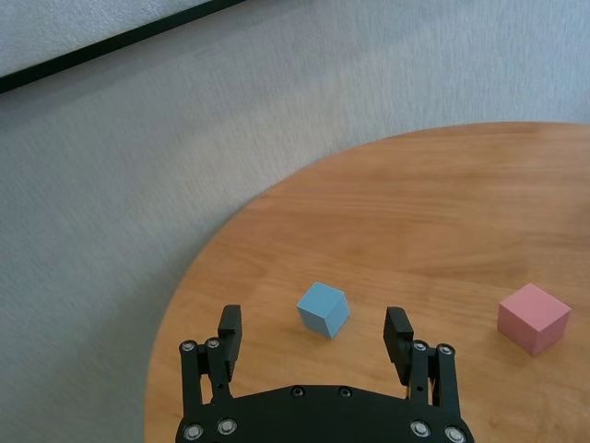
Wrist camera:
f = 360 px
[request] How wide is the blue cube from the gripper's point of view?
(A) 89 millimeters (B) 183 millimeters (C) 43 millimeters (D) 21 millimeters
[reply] (C) 43 millimeters
